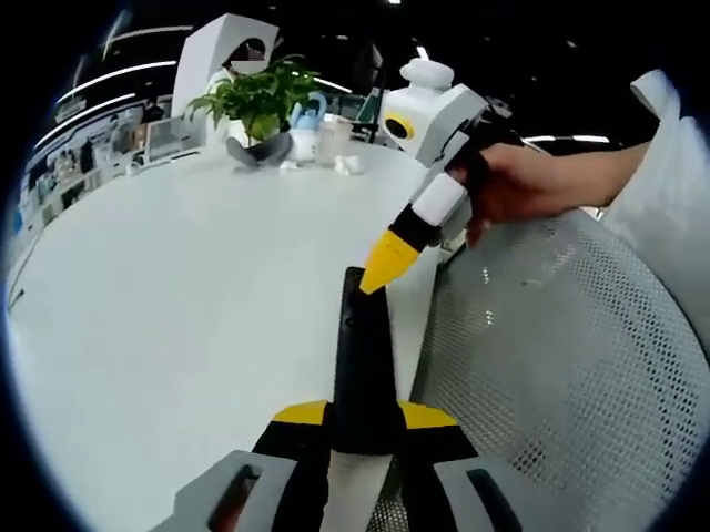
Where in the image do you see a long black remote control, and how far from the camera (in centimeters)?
(363, 355), 14.3 centimeters

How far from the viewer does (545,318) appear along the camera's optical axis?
0.414 feet

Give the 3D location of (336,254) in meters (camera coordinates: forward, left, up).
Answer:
(0.246, 0.032, 0.033)

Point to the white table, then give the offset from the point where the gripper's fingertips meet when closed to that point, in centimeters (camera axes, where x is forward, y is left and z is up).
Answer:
(189, 299), offset (3.1, 14.8, 3.9)

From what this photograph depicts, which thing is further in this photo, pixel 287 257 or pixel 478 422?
pixel 287 257

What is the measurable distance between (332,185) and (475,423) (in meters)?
0.45

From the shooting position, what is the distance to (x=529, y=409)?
0.329 feet

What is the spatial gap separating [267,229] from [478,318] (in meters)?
0.25

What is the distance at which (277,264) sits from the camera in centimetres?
21.4

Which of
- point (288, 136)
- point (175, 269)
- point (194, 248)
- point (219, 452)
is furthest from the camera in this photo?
point (288, 136)

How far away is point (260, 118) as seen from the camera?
438 mm

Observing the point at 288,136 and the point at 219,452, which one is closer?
the point at 219,452

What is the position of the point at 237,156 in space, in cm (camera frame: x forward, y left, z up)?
(40.5, 28.8, 28.7)

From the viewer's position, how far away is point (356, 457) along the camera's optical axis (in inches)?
4.08

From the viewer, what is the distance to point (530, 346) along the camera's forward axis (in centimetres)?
12.6

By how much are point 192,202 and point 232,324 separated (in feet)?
0.95

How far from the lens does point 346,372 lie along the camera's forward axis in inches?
5.23

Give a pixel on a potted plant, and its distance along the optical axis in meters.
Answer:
(261, 100), 0.401 meters

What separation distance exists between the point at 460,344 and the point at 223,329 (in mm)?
186

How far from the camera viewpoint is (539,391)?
0.335 feet
